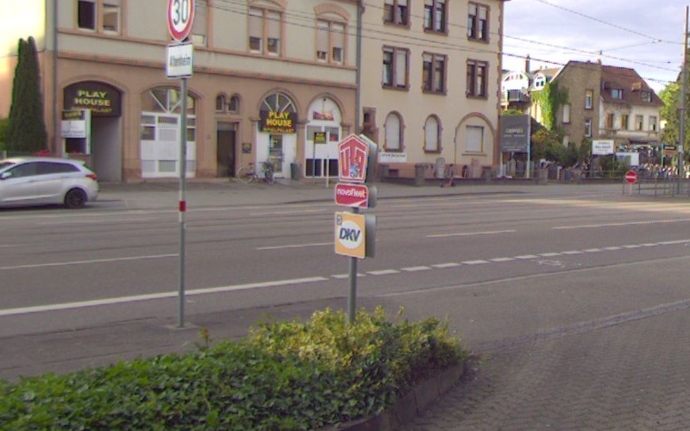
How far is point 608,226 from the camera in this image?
67.2 feet

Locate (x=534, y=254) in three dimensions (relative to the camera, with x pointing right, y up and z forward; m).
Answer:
(3.46, -0.69, 15.13)

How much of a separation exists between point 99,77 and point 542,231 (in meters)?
23.1

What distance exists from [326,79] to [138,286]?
33055mm

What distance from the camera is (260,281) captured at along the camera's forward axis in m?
11.9

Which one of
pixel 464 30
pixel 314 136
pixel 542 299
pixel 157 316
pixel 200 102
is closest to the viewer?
pixel 157 316

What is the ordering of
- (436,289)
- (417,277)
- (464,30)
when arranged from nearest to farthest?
(436,289)
(417,277)
(464,30)

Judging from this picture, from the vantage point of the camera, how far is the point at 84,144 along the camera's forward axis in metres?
38.8

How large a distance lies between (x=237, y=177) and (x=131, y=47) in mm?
6941

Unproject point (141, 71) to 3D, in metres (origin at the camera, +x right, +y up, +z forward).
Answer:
(-1.97, 1.38, 8.73)

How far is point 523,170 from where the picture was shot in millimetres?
51017

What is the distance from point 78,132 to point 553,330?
34.1 m

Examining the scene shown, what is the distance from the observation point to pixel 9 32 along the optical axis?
36.2 m

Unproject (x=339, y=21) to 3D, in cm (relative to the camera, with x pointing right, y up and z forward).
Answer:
(-17, 965, 4408)

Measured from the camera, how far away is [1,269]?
490 inches

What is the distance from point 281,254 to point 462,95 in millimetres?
37885

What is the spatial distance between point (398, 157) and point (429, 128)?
3187 mm

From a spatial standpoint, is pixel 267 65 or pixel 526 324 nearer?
pixel 526 324

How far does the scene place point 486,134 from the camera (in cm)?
5266

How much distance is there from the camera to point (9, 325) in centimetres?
923

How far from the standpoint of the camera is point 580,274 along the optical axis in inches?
482

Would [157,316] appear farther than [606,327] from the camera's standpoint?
Yes

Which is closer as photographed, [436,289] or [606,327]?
[606,327]
